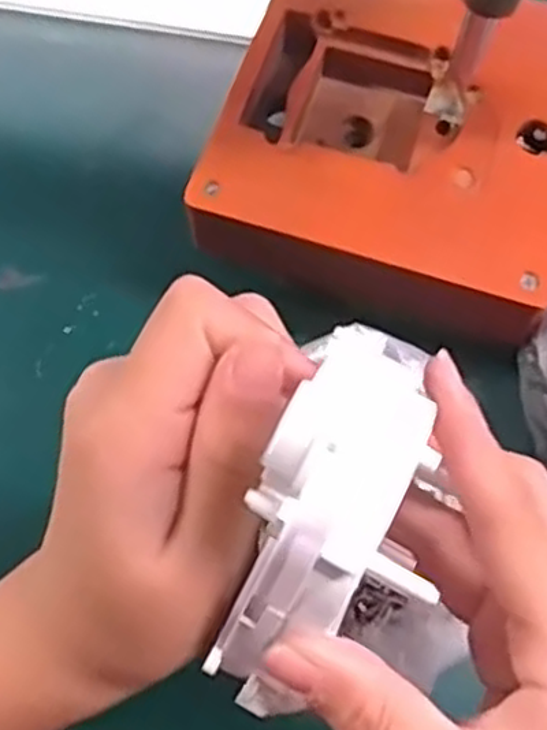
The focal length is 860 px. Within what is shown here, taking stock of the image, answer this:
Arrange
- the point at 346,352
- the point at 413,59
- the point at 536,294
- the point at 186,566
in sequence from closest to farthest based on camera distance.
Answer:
the point at 346,352, the point at 186,566, the point at 536,294, the point at 413,59

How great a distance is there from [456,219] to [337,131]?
0.270 ft

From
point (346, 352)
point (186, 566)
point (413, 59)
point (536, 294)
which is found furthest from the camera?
point (413, 59)

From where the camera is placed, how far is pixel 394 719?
0.656 feet

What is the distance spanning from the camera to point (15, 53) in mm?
465

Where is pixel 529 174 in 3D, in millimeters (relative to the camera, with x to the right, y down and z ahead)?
(106, -79, 349)

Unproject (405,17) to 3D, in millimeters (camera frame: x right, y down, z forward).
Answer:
(60, -156, 372)

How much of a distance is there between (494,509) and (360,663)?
46 mm

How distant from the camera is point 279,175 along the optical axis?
1.154 ft

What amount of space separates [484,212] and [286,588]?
0.668 feet

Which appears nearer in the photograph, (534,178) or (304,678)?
(304,678)

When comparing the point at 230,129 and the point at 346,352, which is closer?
the point at 346,352

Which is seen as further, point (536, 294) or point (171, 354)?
point (536, 294)

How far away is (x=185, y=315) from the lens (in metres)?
0.192

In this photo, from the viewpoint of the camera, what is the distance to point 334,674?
20.0cm

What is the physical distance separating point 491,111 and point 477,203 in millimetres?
44

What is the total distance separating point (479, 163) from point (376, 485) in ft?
0.666

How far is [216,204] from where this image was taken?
346 millimetres

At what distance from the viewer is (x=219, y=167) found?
0.347 metres

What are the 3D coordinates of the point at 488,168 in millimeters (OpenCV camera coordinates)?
(89, -81, 351)

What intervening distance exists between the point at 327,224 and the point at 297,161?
0.100 ft

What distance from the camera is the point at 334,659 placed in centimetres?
20.0

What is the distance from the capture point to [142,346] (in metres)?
0.196
